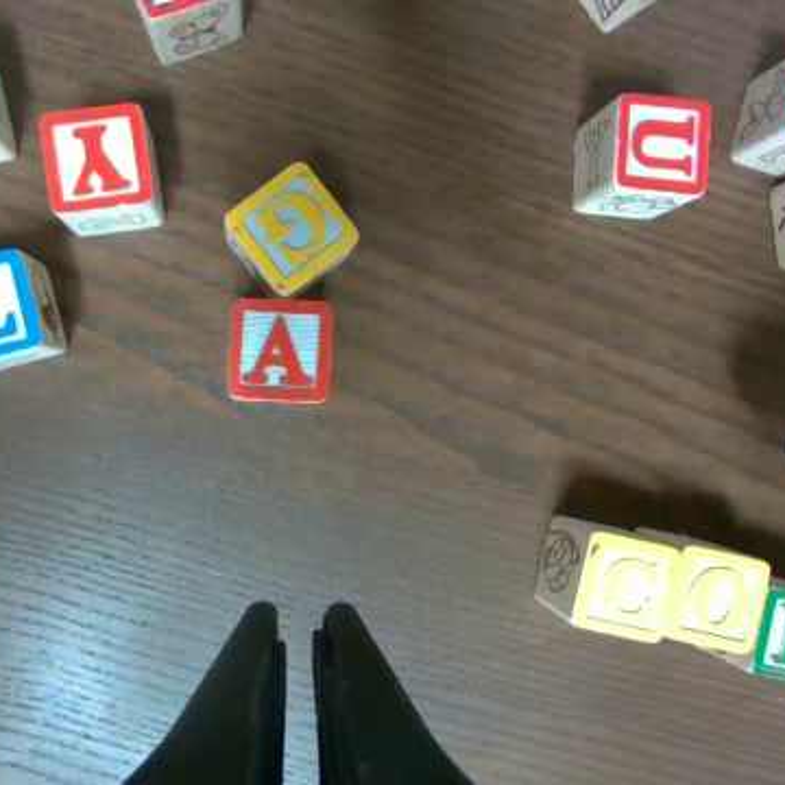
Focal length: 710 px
<question>If this photo were rotated a quarter turn clockwise, would the red-lettered cube at pixel [99, 142] end up below or above the yellow-topped cube at pixel [293, 232]?
Options: below | above</question>
<answer>above</answer>
<question>Listing them right to left as the camera sees them, which should I name first, the yellow-topped cube at pixel [293, 232] or the red-lettered cube at pixel [99, 142]?
Options: the red-lettered cube | the yellow-topped cube</question>
<answer>the yellow-topped cube</answer>
